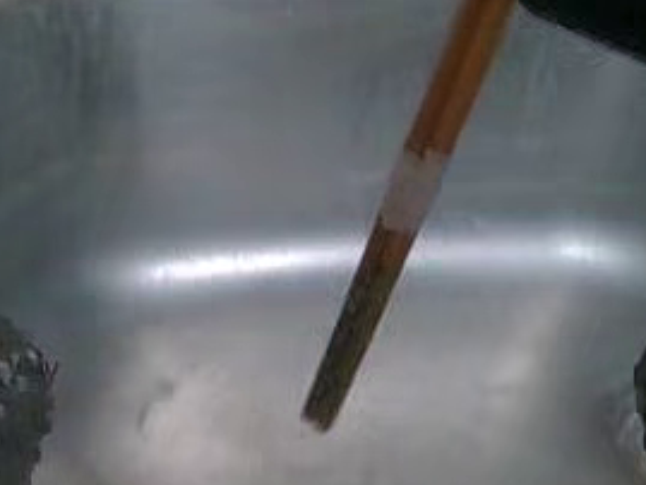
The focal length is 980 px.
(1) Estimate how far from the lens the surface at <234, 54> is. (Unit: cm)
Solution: That's 48.7 cm.
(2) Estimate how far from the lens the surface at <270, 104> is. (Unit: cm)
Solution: That's 50.8 cm.
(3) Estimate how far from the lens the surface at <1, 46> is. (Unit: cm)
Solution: That's 40.4 cm.
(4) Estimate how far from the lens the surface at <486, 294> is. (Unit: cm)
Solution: That's 57.7 cm.
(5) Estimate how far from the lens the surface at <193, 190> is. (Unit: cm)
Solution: That's 51.3 cm.
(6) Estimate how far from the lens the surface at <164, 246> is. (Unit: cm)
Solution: That's 51.6 cm.
